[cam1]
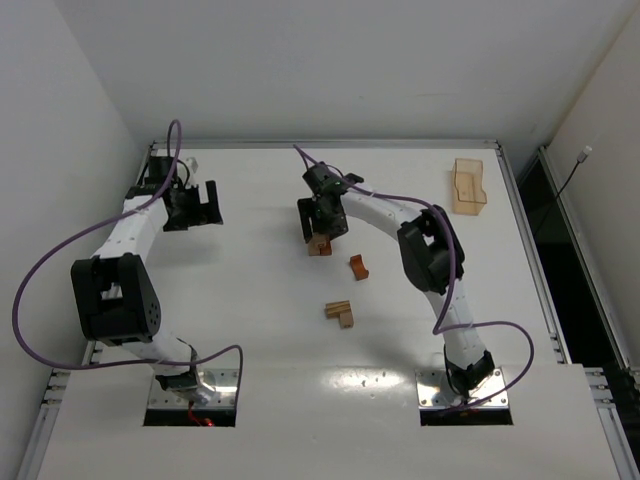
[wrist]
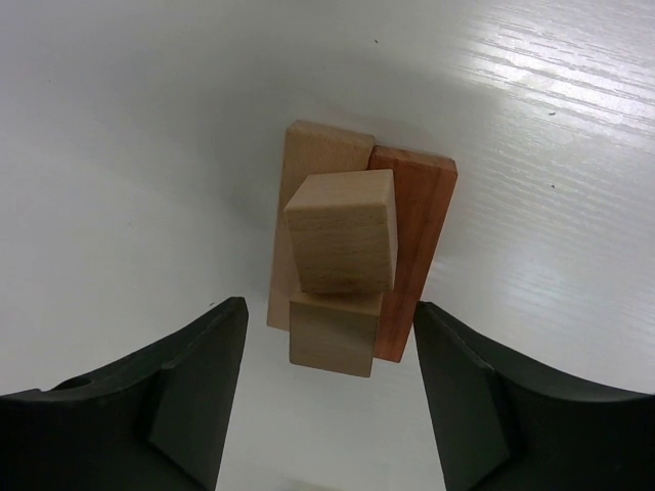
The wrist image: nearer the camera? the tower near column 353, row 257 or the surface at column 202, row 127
the tower near column 353, row 257
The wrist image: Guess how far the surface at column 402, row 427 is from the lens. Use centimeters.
21.6 centimeters
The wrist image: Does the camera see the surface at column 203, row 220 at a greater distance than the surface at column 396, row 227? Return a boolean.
true
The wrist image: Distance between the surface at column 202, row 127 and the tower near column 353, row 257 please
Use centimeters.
8.3 centimeters
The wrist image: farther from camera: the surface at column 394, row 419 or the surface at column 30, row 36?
the surface at column 394, row 419
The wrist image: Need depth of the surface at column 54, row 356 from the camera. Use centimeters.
24.2 centimeters
